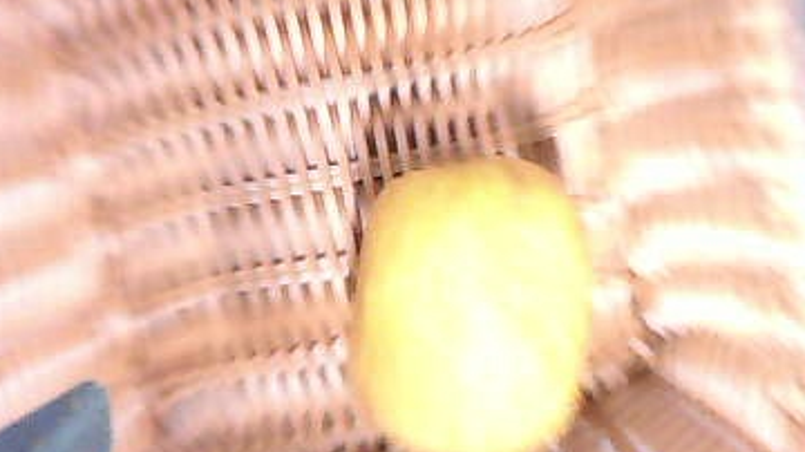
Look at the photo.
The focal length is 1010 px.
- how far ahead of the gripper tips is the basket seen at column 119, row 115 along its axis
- 5.5 inches forward.
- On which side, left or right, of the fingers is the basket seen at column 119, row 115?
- That's left.
